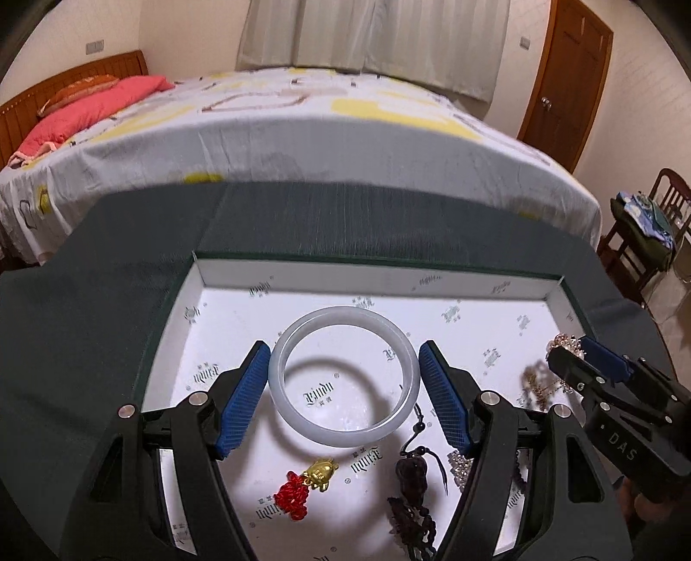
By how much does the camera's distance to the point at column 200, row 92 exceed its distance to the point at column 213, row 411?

0.574 m

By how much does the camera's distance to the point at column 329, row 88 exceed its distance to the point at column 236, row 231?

0.352 m

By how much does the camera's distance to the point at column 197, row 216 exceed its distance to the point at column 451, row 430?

0.210 m

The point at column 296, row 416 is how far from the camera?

0.093 m

